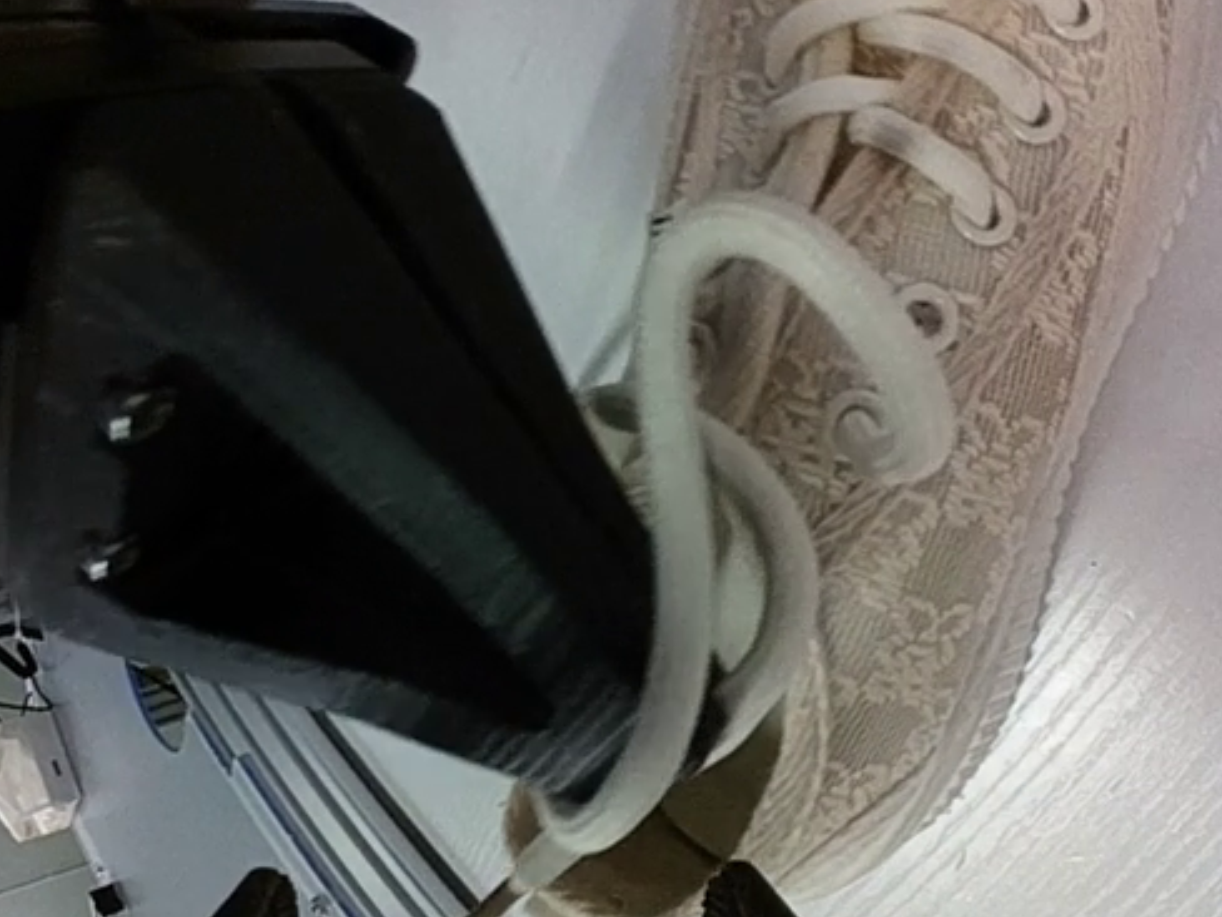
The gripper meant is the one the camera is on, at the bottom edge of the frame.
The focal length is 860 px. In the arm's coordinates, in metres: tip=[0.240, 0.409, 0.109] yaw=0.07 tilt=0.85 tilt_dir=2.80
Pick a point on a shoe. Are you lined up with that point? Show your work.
Shoe: pixel (952, 78)
Where the gripper would land if it went straight down: (884, 651)
Gap right in the picture ≈ 0.029 m
Gap up in the picture ≈ 0.099 m
Picture right, in the arm's axes = (cos(yaw), sin(yaw)) = (cos(0.07), sin(0.07)) = (0.998, 0.070)
Picture up, in the arm's axes = (-sin(yaw), cos(yaw)) = (-0.070, 0.998)
Move = gap right × picture right + gap up × picture up = 0.029 × (0.998, 0.070) + 0.099 × (-0.070, 0.998) = (0.022, 0.101) m
Target = tip + move = (0.240, 0.409) + (0.022, 0.101) = (0.262, 0.510) m
Length of the move = √(0.022² + 0.101²) = 0.103 m
Lined up (within 0.02 m)? 0.103 ≥ 0.02, so no
